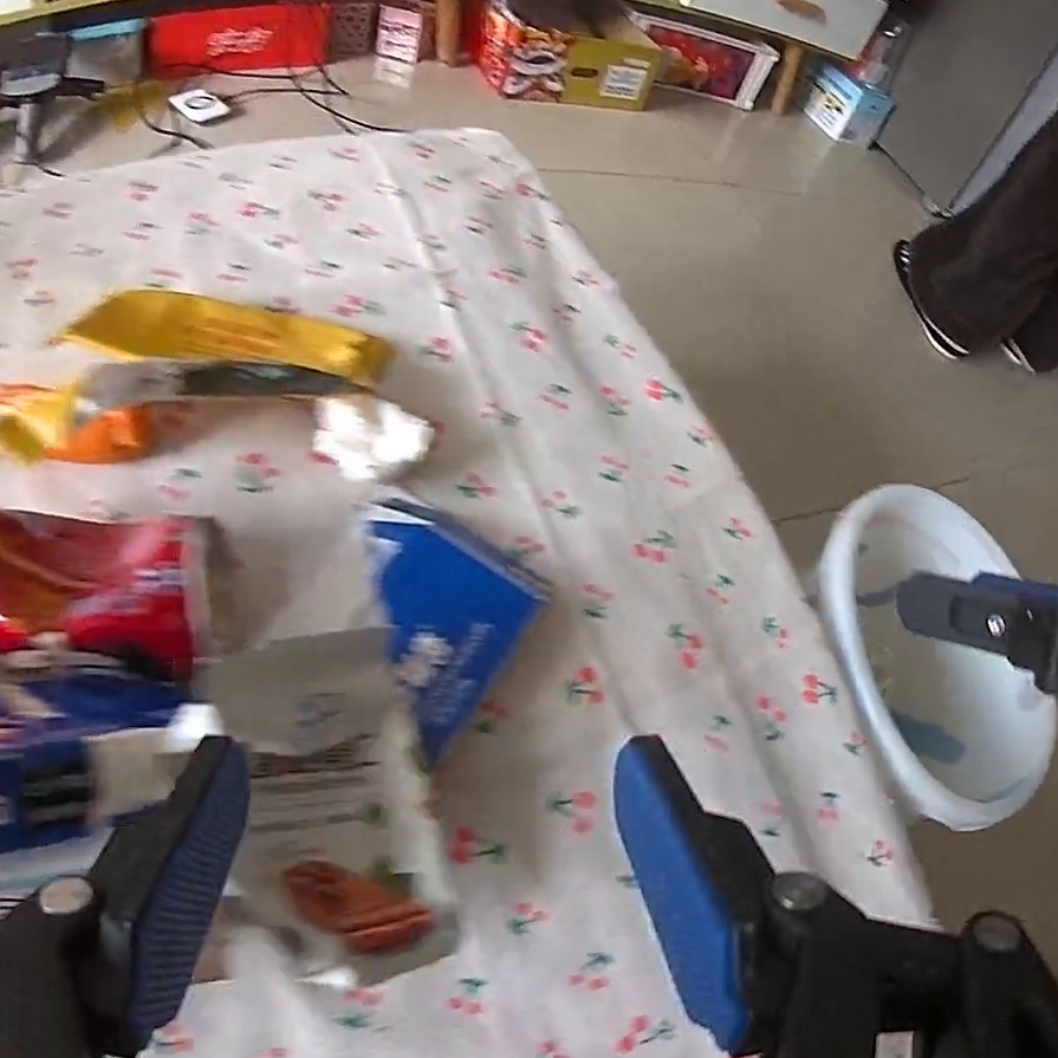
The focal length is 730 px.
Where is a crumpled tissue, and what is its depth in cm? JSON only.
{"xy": [369, 434], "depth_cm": 25.3}
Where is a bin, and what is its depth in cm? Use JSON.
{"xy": [980, 771], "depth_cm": 31.4}
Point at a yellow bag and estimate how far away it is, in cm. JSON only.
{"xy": [234, 332], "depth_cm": 26.3}
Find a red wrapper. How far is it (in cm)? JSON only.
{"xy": [80, 582], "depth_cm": 18.8}
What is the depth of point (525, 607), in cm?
23.0
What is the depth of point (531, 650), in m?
0.24
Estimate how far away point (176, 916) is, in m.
0.08
